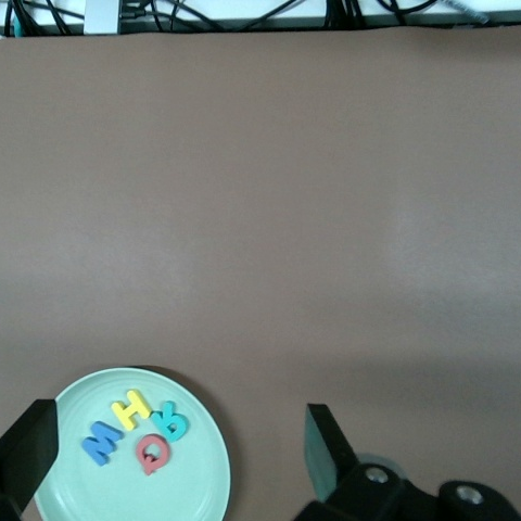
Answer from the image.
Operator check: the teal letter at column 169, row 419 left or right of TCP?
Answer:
left
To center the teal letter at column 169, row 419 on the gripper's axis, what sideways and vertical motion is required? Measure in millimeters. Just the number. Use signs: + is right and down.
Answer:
-28, 112
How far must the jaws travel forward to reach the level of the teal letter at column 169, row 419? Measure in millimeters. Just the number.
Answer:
242
